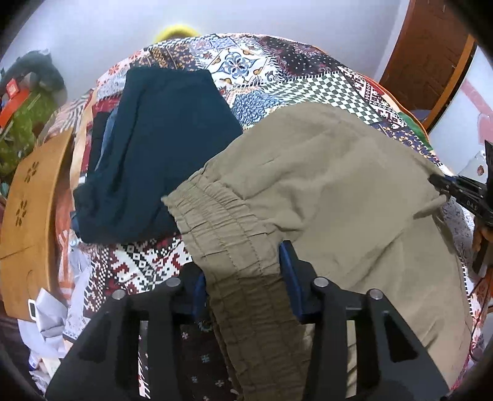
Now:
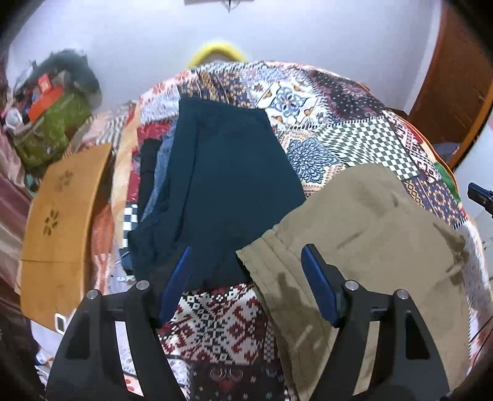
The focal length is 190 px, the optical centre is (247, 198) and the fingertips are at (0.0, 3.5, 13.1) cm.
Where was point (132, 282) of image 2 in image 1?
[83, 246]
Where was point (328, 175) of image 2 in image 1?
[268, 114]
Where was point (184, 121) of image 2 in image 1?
[128, 87]
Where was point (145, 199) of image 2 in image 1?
[94, 164]
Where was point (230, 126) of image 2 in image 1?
[173, 87]
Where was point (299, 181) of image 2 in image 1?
[241, 126]
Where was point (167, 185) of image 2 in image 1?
[111, 143]
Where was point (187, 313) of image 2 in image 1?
[134, 272]
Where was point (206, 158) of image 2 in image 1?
[147, 115]
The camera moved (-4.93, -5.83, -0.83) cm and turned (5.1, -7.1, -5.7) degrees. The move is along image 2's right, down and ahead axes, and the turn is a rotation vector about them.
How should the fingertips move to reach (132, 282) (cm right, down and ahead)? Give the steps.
Same point in image 1: (83, 246)
Lens distortion: too large to triangulate
Depth ≈ 21.9 cm
Right of the camera ≈ -16.7 cm
Down from the camera ≈ 12.2 cm
From the fingertips = (right, down, depth) − fingertips = (-16.7, 12.2, 21.9) − (0.0, 3.5, 13.1) = (-16.7, 8.7, 8.8) cm
Would the fingertips close on that exact spot? no
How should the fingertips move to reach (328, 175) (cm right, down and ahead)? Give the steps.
Same point in image 1: (268, 114)
Lens distortion: too large to triangulate
Depth ≈ 27.4 cm
Right of the camera ≈ 12.5 cm
Down from the camera ≈ -3.6 cm
From the fingertips = (right, down, depth) − fingertips = (12.5, -3.6, 27.4) − (0.0, 3.5, 13.1) = (12.5, -7.1, 14.3) cm
Would the fingertips close on that exact spot? no
